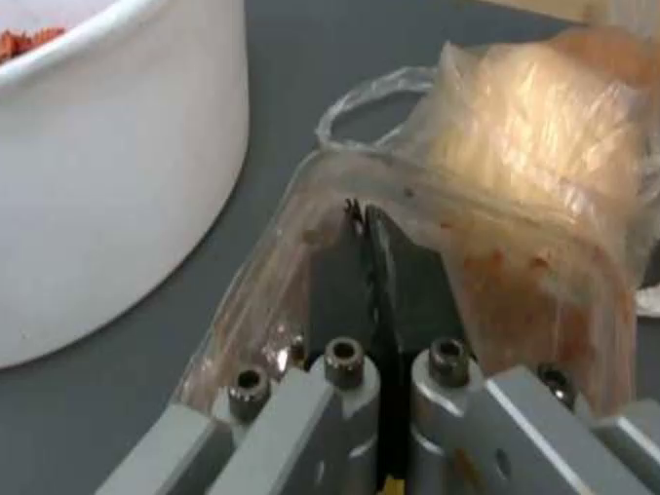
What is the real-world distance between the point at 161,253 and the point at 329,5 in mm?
199

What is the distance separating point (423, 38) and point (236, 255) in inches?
6.40

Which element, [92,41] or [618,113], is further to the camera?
[618,113]

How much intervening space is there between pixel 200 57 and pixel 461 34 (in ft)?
0.58

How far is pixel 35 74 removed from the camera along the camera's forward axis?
11.4cm

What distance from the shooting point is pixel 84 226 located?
0.15m

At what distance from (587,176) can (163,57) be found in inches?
5.38

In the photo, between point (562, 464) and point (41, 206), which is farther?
point (41, 206)

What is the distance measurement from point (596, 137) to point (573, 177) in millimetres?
12

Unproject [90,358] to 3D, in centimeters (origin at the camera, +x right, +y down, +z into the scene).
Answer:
(-9.0, 3.1, 17.6)

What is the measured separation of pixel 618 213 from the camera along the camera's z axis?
153mm

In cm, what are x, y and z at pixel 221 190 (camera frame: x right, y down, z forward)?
(-4.8, -1.9, 20.8)

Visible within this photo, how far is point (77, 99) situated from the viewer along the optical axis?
0.420 ft

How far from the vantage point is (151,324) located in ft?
0.60

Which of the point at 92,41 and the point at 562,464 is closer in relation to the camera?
the point at 562,464

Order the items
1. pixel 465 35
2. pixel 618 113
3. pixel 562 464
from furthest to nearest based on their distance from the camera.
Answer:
pixel 465 35, pixel 618 113, pixel 562 464

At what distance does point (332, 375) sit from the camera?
0.09 m

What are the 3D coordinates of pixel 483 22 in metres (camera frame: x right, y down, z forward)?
(0.094, -0.103, 0.289)

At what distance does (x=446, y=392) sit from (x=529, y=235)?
8.0 centimetres

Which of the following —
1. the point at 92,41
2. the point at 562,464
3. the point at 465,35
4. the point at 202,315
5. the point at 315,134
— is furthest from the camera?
the point at 465,35

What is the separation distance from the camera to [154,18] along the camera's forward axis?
0.14m

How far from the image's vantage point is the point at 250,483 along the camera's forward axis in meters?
0.06

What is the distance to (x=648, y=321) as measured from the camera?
0.531ft
